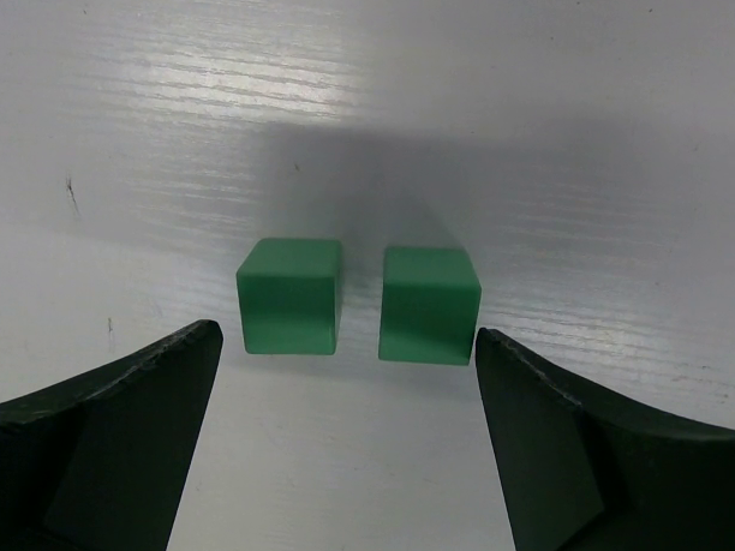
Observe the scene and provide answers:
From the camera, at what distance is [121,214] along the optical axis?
6.58 inches

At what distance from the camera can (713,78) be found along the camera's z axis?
142 millimetres

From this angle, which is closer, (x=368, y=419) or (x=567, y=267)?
(x=567, y=267)

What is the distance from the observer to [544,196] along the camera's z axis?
0.519ft

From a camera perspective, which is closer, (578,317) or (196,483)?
(578,317)

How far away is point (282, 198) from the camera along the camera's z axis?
162 mm

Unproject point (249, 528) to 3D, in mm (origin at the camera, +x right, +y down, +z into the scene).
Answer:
(-60, 128, 234)

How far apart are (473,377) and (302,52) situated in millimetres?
134

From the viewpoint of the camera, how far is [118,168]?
0.526 feet

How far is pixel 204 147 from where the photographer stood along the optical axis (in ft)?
0.513

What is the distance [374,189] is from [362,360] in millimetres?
70

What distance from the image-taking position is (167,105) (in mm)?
151

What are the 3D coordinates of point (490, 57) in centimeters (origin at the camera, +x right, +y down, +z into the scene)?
(3.7, -6.6, 14.2)

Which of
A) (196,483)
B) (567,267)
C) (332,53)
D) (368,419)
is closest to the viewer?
(332,53)

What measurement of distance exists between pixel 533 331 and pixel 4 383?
8.84 inches

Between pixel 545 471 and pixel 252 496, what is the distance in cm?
17.4

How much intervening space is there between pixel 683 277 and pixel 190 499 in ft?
0.772

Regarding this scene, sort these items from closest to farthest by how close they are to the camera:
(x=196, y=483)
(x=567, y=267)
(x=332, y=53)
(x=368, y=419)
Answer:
(x=332, y=53) < (x=567, y=267) < (x=368, y=419) < (x=196, y=483)

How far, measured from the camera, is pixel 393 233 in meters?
0.166

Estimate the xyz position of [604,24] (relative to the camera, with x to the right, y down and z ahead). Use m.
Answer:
(0.069, -0.073, 0.137)

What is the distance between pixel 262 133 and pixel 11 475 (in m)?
0.118

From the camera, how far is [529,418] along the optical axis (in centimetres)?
10.0

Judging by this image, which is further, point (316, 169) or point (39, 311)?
point (39, 311)
